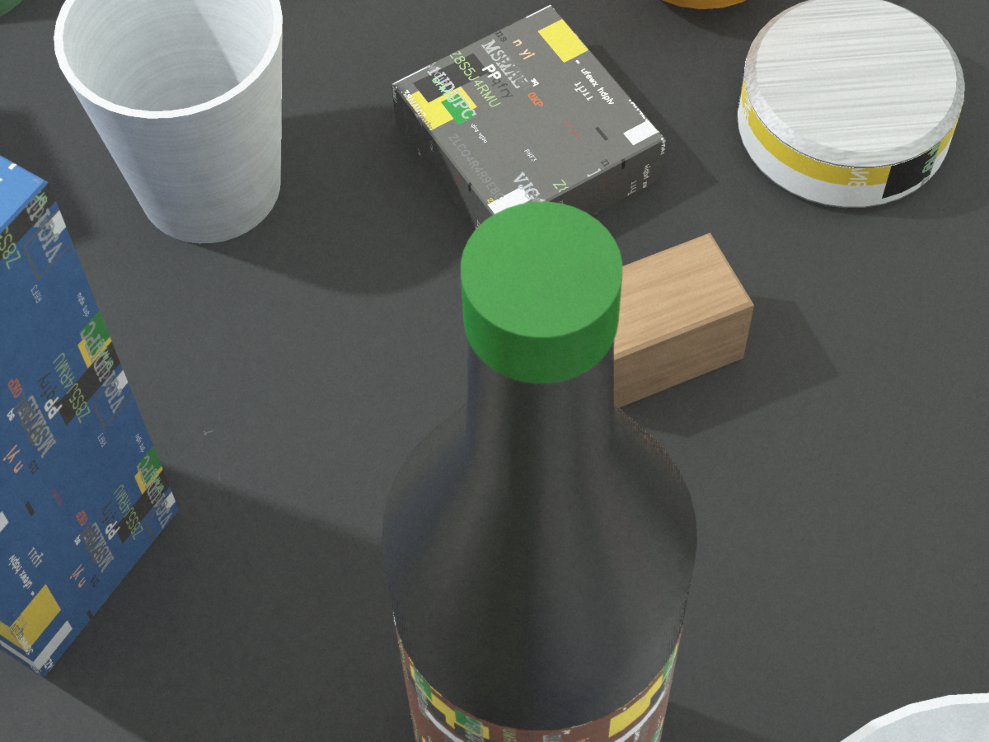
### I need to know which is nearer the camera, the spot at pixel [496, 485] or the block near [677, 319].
spot at pixel [496, 485]

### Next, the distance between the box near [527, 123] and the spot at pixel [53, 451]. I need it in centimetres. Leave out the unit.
24.2

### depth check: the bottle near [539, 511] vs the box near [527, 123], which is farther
box

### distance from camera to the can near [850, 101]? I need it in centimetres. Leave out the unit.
68.2

